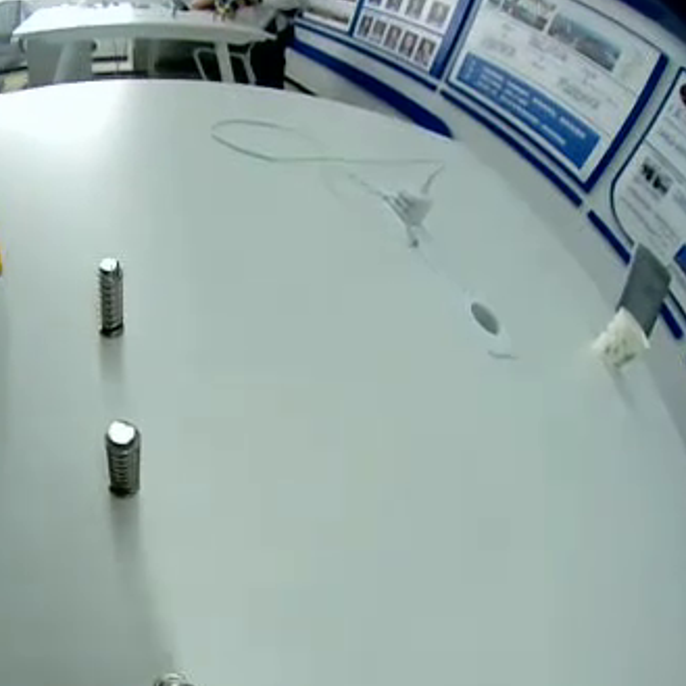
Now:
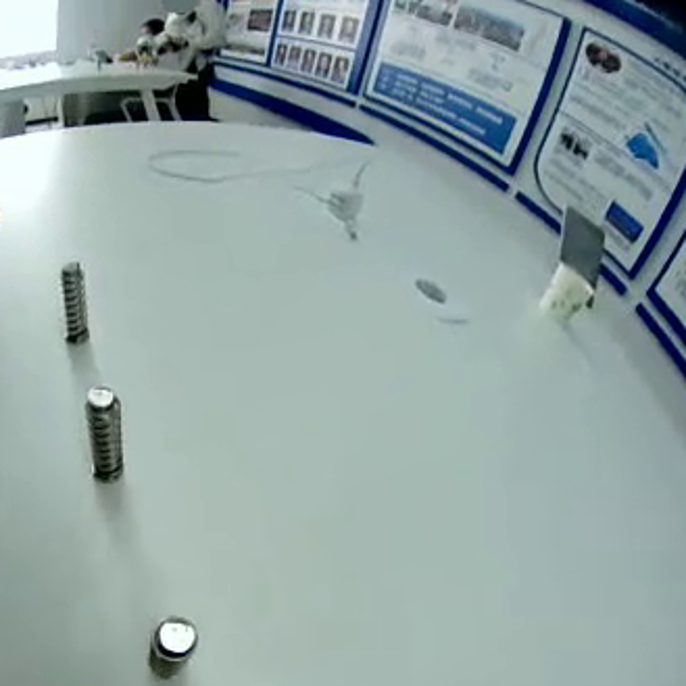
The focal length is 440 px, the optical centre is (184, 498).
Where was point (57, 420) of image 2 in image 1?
[82, 419]
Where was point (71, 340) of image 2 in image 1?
[105, 334]
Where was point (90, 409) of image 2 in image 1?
[110, 443]
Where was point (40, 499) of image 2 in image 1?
[57, 503]
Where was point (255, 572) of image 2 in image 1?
[250, 603]
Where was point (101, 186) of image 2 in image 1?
[158, 152]
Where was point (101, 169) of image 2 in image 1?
[161, 132]
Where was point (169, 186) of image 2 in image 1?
[231, 161]
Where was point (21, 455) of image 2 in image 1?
[43, 454]
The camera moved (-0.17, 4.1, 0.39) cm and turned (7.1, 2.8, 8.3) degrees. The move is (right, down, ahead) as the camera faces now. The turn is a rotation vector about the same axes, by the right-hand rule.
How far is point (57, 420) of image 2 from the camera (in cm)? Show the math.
Same point in image 1: (82, 419)
Lens distortion: small
With the camera's turn undone = (82, 419) rotated by (-7.1, -2.8, -8.3) degrees = (54, 491)
Disparity in y = 491 − 420 = 71 px
Pixels from centre = 491 − 498 = -7 px
Depth = (focal length × move down − pixels from centre × move ahead) / disparity = (440 × 4.1 − (-7) × 0.39) / 71 = (1804 − (-2.73)) / 71 = 1806.73 / 71 = 25.4 cm
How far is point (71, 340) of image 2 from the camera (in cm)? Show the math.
Same point in image 1: (105, 334)
Lens distortion: too large to triangulate
Depth by eye ≈ 28.0 cm
